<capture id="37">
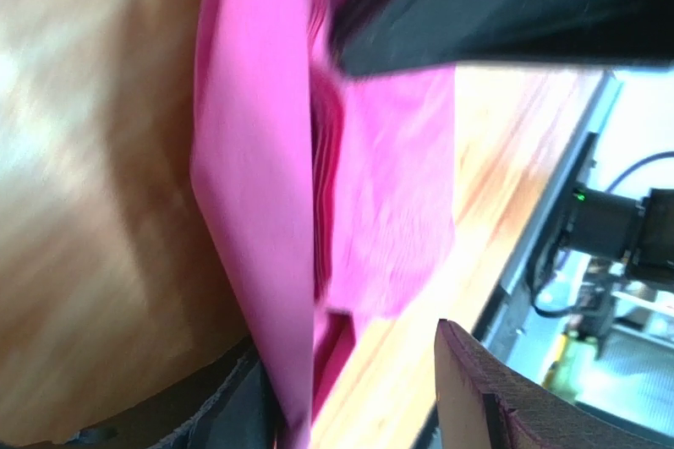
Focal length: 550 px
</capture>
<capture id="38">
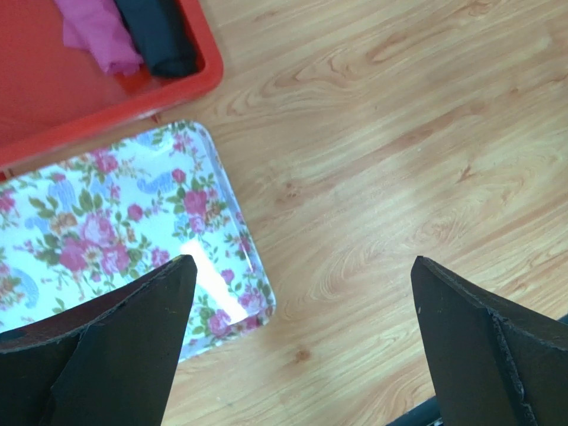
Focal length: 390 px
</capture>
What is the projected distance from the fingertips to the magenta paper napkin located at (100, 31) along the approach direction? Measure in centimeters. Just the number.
25.2

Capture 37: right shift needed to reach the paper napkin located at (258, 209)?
no

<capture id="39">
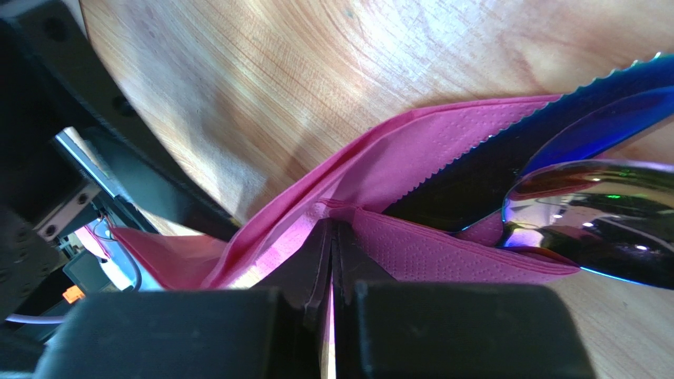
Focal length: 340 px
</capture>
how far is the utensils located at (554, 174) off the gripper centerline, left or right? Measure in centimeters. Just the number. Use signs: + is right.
5.3

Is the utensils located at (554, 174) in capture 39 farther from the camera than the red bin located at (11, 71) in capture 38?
no

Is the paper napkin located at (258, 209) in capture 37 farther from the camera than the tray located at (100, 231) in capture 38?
no

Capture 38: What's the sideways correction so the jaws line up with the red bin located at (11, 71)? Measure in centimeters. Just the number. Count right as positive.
-27.3

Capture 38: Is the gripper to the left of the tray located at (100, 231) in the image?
no

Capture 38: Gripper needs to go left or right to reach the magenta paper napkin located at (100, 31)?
left

